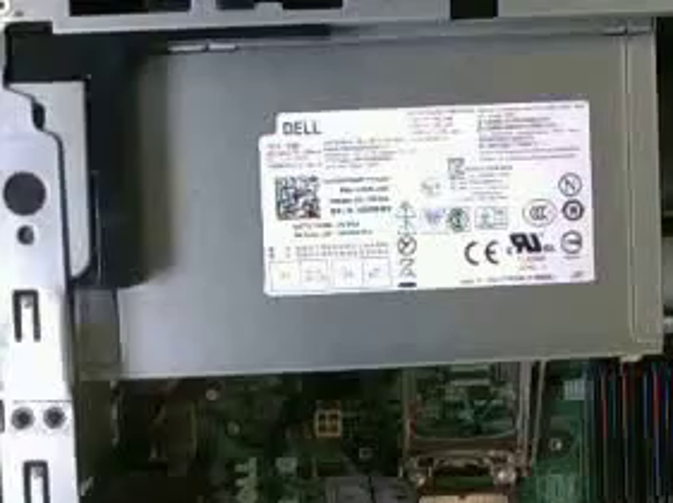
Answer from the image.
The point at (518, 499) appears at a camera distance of 37 centimetres.
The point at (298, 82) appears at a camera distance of 22 centimetres.
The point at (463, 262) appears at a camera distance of 22 centimetres.
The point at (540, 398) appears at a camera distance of 36 centimetres.
